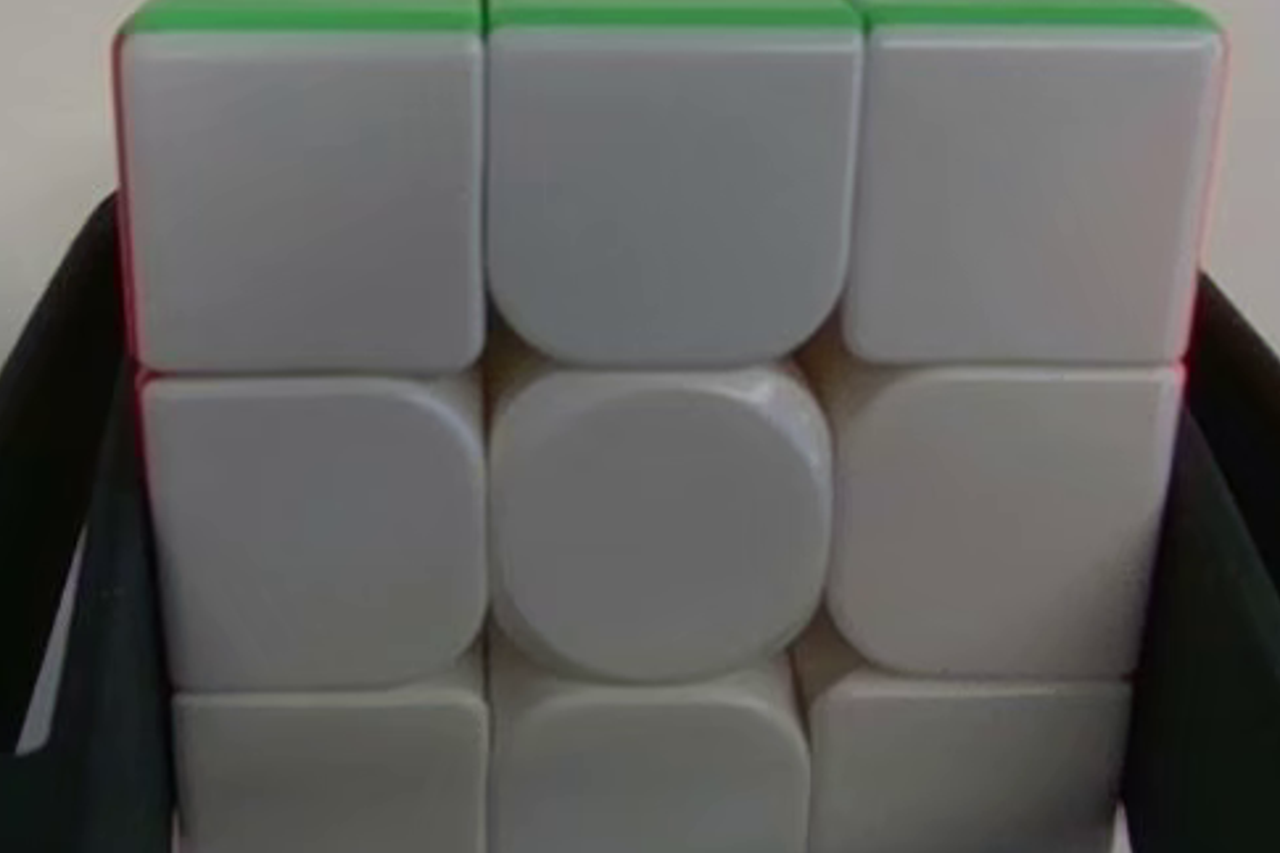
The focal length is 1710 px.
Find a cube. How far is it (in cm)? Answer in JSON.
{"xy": [666, 64], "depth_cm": 9.1}
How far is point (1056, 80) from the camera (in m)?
0.09
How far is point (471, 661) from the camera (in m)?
0.11
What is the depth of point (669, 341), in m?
0.10
